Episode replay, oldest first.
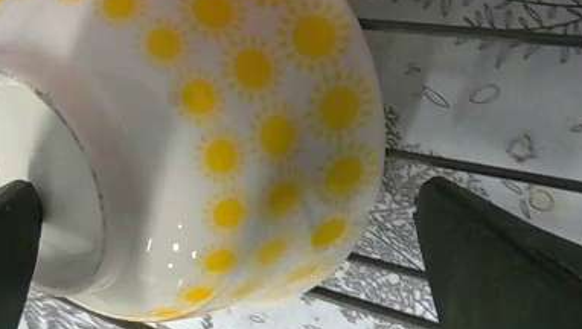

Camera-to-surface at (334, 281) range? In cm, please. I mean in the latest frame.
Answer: 21.0 centimeters
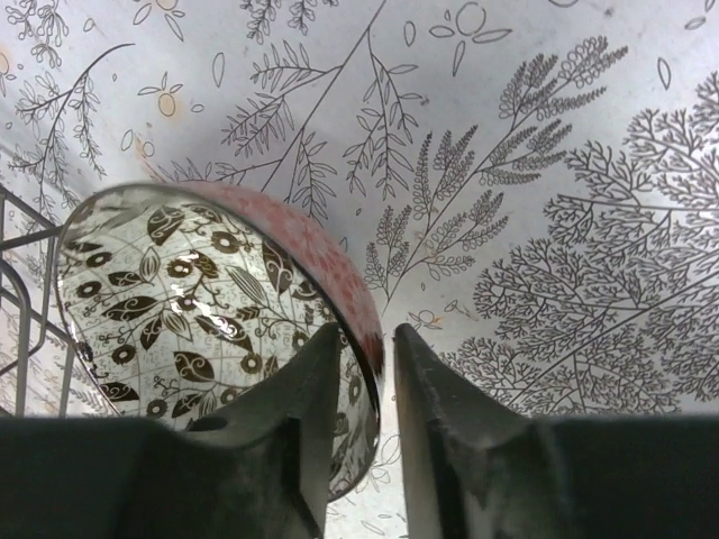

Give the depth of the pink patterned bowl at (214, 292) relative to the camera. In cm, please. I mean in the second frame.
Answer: 19.3 centimeters
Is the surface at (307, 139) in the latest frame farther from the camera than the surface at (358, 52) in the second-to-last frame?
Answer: yes
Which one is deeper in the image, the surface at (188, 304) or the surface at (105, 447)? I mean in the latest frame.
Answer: the surface at (188, 304)
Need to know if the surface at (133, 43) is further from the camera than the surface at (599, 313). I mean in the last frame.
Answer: yes
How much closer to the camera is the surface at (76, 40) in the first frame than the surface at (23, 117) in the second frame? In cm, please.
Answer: 9.5 centimeters
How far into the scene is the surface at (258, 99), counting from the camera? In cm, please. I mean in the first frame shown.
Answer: 13.0 centimeters
